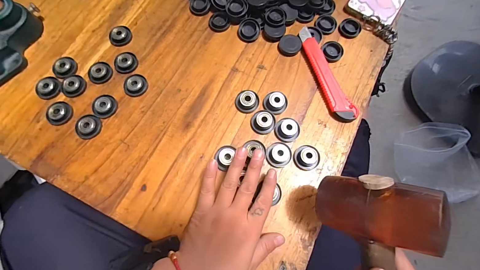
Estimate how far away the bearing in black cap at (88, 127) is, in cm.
31.5
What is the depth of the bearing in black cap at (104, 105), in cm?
32.3
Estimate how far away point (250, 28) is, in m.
0.358
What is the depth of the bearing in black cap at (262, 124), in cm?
32.0
